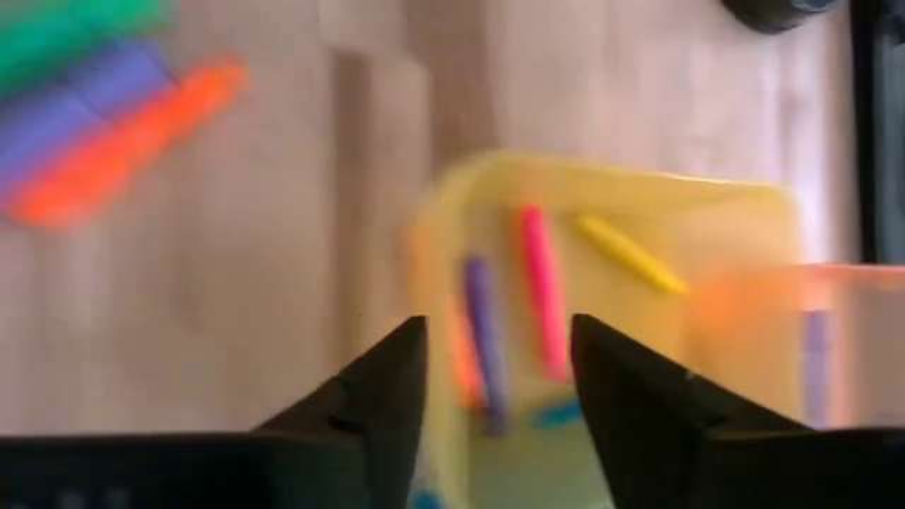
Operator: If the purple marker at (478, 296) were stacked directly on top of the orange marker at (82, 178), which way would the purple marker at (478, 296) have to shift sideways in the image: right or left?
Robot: left
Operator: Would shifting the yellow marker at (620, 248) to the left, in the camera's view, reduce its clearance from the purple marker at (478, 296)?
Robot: yes
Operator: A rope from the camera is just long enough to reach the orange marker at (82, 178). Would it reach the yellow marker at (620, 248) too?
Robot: no
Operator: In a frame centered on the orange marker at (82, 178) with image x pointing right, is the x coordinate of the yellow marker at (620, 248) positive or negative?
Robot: positive
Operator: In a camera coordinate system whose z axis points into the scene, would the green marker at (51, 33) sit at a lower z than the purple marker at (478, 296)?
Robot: yes
